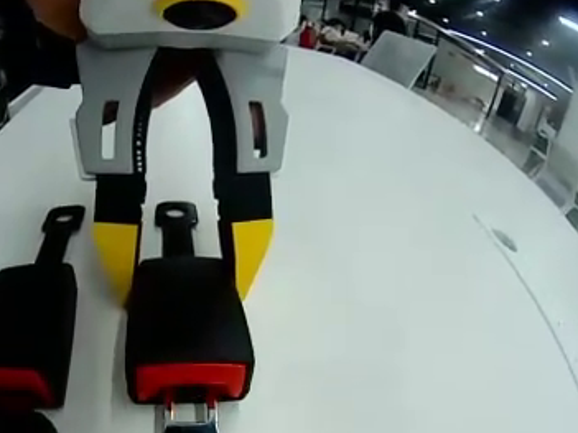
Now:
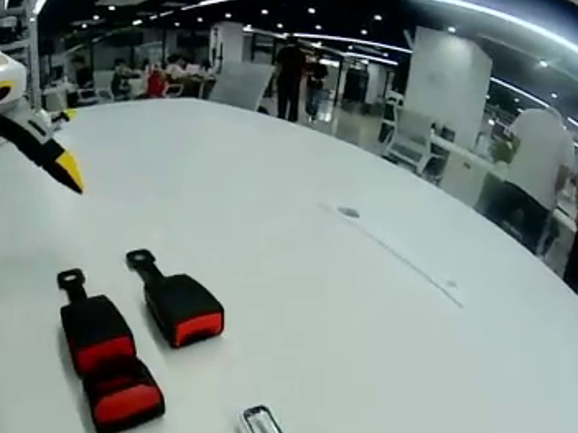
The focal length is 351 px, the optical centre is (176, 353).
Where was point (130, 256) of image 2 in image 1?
[170, 203]
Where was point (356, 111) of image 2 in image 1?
[506, 132]
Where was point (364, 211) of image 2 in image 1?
[521, 246]
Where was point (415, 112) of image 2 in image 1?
[567, 154]
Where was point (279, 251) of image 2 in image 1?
[408, 263]
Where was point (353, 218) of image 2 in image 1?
[508, 249]
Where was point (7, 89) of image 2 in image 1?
moved
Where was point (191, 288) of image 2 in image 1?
[221, 297]
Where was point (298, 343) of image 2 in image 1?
out of view
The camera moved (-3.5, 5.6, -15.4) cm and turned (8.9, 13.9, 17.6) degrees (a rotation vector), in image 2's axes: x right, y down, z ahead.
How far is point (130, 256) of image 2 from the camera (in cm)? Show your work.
Match in image 1: (170, 203)
Lens distortion: too large to triangulate
Estimated depth ≈ 38.6 cm
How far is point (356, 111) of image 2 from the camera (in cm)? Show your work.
Match in image 1: (506, 132)
Lens distortion: too large to triangulate
Estimated depth ≈ 293.9 cm
